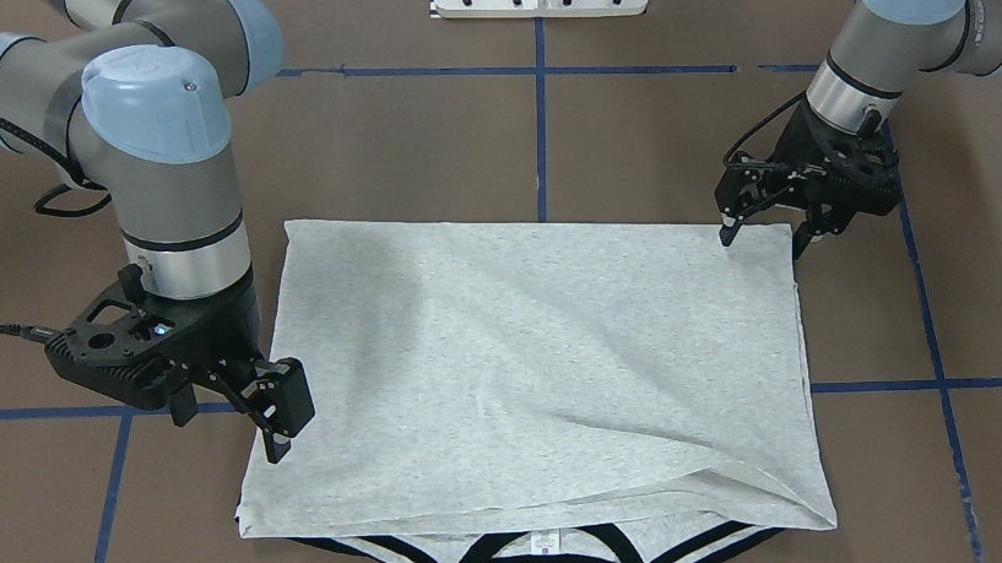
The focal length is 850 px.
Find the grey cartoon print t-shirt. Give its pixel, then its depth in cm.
(504, 409), 80.9 cm
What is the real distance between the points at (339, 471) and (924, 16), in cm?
64.1
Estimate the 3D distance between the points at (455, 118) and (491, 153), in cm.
6.5
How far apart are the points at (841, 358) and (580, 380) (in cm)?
26.8
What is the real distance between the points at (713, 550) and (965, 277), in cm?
40.8
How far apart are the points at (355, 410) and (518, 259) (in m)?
0.221
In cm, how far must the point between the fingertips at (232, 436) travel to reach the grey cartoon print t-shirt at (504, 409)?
23.9
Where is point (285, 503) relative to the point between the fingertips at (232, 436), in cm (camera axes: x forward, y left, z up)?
5.7, -2.2, -7.0
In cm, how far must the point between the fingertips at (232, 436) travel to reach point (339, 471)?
11.3
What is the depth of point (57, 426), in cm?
80.4
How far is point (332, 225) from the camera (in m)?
0.875
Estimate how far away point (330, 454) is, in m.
0.791
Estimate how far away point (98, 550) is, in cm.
75.5
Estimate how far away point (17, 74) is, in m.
0.530
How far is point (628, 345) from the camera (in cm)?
84.7
